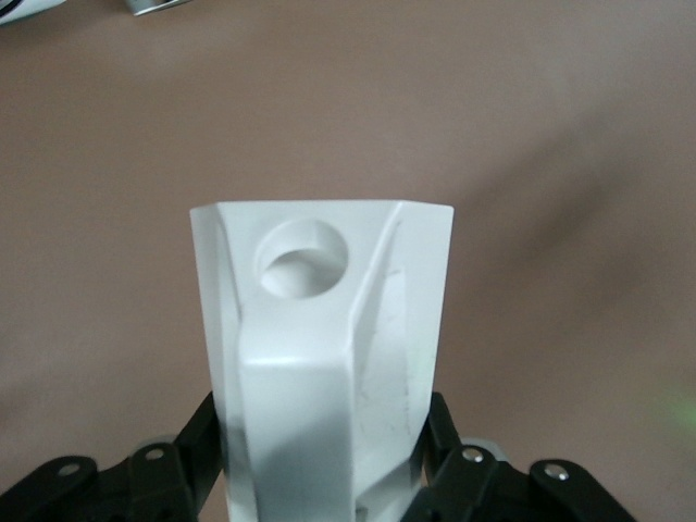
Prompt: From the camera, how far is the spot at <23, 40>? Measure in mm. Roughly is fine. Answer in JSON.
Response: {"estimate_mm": 447}

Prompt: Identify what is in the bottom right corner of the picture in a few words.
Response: A black jointed part with screws

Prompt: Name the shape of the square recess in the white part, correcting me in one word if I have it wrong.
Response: Round

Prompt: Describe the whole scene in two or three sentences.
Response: A white, faceted piece with a round recess near its end extends up from the bottom of the view, with black jointed parts fastened by screws on both sides of it. Behind it is a plain brownish surface with soft shadows and a faint green glow at the right. Parts of a white object and a shiny metallic one just show at the top left.

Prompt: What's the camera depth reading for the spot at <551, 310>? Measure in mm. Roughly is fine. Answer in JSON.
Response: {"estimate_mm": 606}

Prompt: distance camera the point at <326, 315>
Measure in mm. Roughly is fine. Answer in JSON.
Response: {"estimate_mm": 97}

